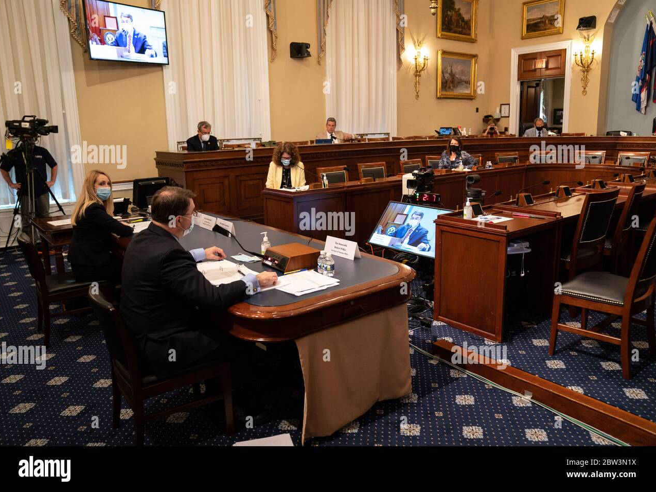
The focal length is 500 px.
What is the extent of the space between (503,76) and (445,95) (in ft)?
5.89

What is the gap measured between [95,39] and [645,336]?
285 inches

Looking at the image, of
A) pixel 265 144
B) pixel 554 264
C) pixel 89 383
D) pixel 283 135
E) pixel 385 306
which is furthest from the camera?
pixel 283 135

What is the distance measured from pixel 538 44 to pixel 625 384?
419 inches

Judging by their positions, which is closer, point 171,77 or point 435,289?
point 435,289

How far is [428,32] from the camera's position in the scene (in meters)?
11.2

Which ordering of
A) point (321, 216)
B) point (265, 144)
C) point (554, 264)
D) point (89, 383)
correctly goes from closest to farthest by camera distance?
point (89, 383) → point (554, 264) → point (321, 216) → point (265, 144)

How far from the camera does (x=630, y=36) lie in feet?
35.1

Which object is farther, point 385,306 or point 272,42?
point 272,42

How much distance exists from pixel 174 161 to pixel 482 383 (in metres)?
5.16

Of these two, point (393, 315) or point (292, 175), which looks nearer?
point (393, 315)

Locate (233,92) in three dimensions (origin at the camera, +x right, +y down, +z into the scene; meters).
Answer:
(-1.60, -2.59, 8.41)

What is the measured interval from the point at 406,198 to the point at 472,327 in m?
1.52

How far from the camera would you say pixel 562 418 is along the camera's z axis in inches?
102

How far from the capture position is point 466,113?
12357 mm

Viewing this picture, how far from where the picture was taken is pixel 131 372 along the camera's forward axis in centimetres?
220

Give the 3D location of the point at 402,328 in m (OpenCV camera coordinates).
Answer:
(0.39, 0.44, 2.65)

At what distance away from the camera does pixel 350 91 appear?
392 inches

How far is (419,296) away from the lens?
431cm

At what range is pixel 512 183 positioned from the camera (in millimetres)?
7719

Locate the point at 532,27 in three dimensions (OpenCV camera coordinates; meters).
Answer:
(4.74, -5.07, 11.54)

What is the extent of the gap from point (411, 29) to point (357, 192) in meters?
6.85

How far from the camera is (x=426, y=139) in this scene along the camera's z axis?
925 centimetres
